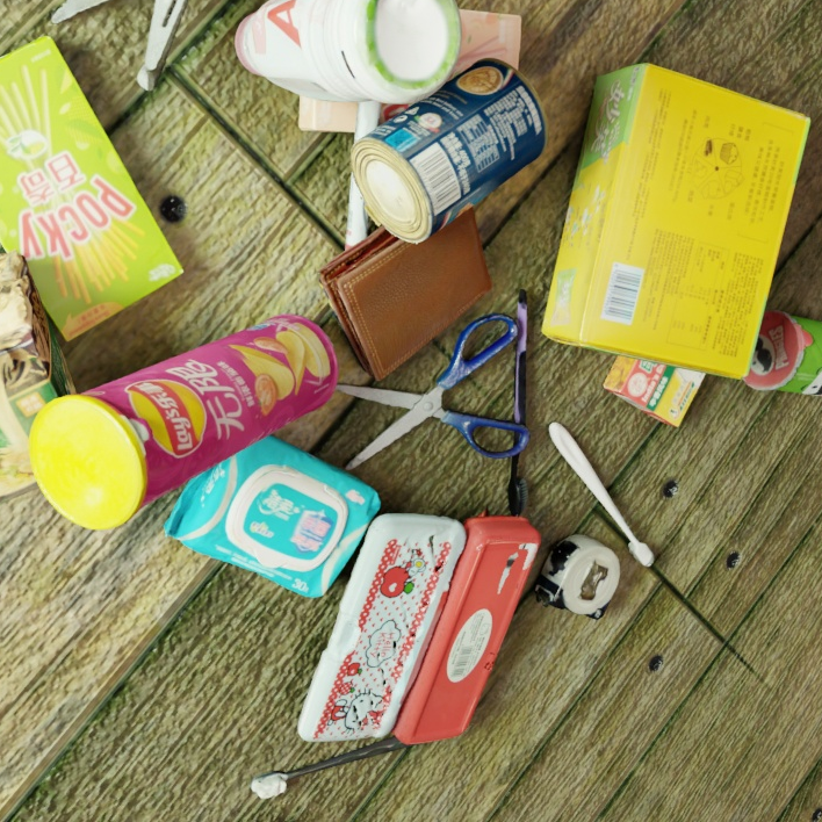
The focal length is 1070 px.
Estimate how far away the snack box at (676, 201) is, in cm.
82.1
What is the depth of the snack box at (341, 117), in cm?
72.1
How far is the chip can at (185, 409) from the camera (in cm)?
62.5
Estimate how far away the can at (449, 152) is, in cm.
68.4
